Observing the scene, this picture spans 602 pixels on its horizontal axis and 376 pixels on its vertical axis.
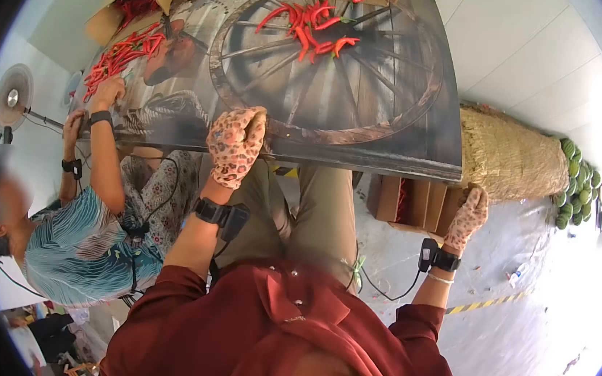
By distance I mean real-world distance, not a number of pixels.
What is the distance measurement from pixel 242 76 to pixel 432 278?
0.540 metres

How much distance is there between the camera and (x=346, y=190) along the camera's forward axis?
49.8 centimetres

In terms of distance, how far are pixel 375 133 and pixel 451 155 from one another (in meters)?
0.152

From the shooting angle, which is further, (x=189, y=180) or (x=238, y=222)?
(x=189, y=180)

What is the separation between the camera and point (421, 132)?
0.339 meters

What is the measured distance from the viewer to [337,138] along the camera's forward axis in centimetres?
35.2

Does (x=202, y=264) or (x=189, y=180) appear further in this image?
(x=189, y=180)

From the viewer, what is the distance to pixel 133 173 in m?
0.679

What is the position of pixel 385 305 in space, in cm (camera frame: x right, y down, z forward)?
(43.6, 62.7, 99.4)

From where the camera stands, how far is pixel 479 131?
853mm

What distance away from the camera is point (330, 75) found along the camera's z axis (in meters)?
0.359

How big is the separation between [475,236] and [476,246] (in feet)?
0.234

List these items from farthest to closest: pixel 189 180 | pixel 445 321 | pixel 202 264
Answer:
pixel 445 321 > pixel 189 180 > pixel 202 264

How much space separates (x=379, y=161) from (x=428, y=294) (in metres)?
0.291

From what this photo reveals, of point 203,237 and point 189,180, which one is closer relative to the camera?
point 203,237

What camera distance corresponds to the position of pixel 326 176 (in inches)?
19.40

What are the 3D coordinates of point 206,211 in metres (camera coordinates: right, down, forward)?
(-0.155, 0.038, 0.343)

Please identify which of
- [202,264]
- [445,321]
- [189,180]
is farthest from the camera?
[445,321]

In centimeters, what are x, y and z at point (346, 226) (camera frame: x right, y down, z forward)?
(10.3, 8.9, 49.3)

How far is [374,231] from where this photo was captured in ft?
3.408

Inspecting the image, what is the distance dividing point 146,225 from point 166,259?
0.281m

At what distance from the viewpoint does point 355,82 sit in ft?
1.167

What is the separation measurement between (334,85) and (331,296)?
334mm
